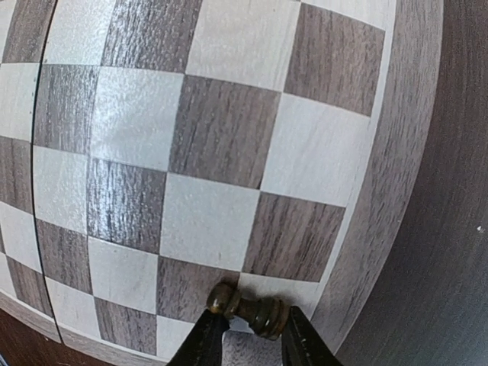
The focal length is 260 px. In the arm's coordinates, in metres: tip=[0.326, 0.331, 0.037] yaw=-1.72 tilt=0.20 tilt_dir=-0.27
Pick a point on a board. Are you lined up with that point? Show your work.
Board: pixel (214, 152)
Where the gripper would land: (251, 319)
Gap right in the picture: about -0.010 m
Gap up in the picture: about 0.065 m
Picture right, in the arm's axes = (cos(yaw), sin(yaw)) = (cos(-1.72), sin(-1.72)) = (-0.149, -0.989)
Picture up, in the arm's axes = (-sin(yaw), cos(yaw)) = (0.989, -0.149)
Move = gap right * picture right + gap up * picture up = -0.010 * (-0.149, -0.989) + 0.065 * (0.989, -0.149) = (0.066, 0.000) m
Goal = tip + move = (0.326, 0.331) + (0.066, 0.000) = (0.392, 0.331) m
Length of the move = sqrt(0.066^2 + 0.000^2) = 0.066 m
Lined up (within 0.02 m)? 0.066 >= 0.02, so no
